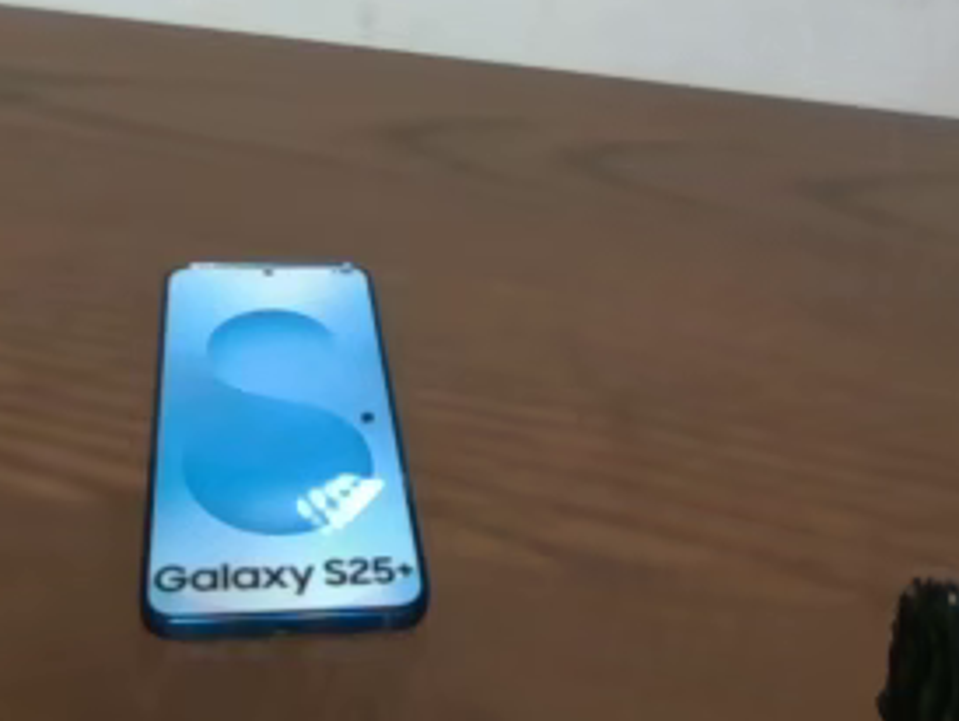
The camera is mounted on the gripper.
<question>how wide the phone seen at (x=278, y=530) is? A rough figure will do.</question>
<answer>Approx. 7 cm</answer>
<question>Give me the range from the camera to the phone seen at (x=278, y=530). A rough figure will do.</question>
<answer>Approx. 31 cm</answer>
